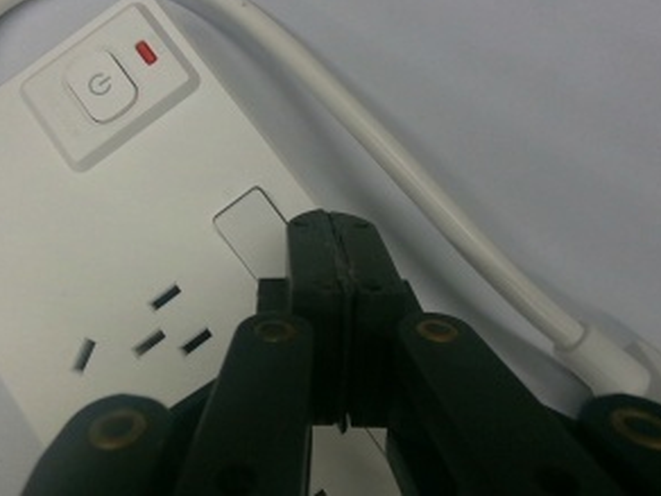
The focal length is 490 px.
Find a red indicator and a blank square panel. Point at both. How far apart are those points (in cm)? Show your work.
Red indicator: pixel (146, 55), depth ≈ 12.2 cm
Blank square panel: pixel (252, 229), depth ≈ 11.7 cm
Difference across the image ≈ 5.1 cm
Depth difference = 12.2 - 11.7 = 0.5 cm
Distance = √(difference across the image² + depth difference²) = √(5.1² + 0.5²) = 5.1 cm
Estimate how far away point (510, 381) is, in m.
0.06
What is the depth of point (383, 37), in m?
0.15
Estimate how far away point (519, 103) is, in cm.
14.3
